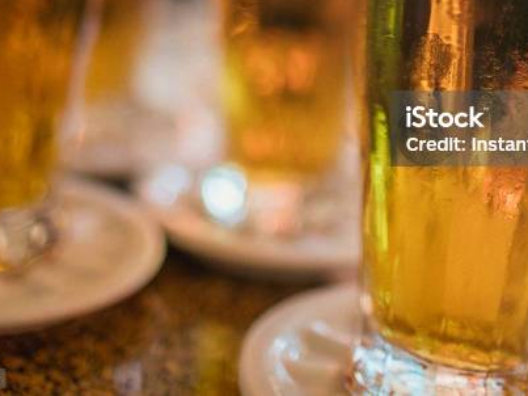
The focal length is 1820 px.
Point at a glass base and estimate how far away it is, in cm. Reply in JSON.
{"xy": [277, 202], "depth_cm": 60.4}
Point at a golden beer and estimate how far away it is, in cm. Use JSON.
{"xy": [469, 28], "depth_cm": 43.7}
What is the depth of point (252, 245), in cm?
55.4
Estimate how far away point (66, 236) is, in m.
0.543
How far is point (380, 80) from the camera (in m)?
0.456
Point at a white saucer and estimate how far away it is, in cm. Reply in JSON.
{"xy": [240, 241], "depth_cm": 55.7}
